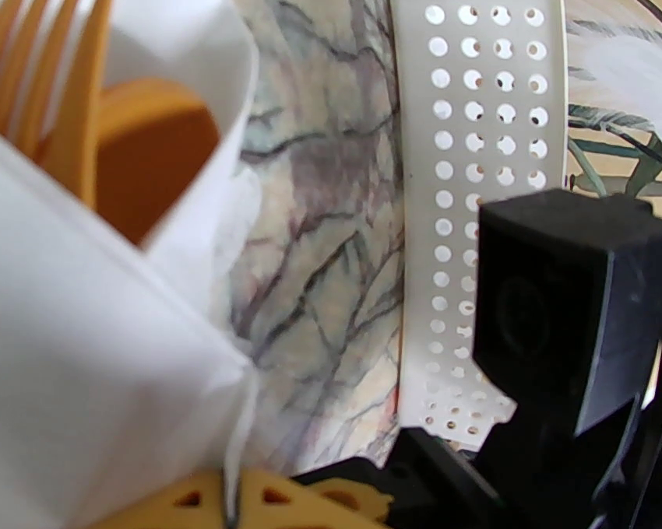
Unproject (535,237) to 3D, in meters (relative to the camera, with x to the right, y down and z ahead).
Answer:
(0.041, -0.005, 0.098)

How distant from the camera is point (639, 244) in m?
0.08

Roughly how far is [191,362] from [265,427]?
0.09m

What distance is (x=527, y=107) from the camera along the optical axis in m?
0.21

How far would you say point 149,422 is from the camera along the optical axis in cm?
6.3

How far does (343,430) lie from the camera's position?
22.9 centimetres

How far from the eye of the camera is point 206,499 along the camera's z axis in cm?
7.6

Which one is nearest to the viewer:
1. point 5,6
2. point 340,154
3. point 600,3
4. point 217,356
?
point 5,6

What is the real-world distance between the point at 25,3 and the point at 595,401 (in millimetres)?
121

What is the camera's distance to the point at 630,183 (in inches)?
22.42

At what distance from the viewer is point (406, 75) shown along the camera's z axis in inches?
9.10

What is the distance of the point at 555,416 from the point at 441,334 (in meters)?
0.19

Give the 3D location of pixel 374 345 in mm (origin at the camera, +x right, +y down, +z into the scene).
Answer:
(22, 39, 251)

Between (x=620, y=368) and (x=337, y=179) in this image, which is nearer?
(x=620, y=368)

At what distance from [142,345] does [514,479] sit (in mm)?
123

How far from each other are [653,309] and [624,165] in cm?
58.6

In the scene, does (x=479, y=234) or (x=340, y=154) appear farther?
(x=340, y=154)

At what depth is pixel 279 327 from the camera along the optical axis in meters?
0.15

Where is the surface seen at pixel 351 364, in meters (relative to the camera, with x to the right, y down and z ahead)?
(0.010, 0.043, 0.224)

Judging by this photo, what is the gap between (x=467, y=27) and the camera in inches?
8.13

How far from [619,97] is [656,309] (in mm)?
600

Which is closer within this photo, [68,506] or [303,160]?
[68,506]

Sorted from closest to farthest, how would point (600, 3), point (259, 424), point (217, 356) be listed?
point (217, 356), point (259, 424), point (600, 3)
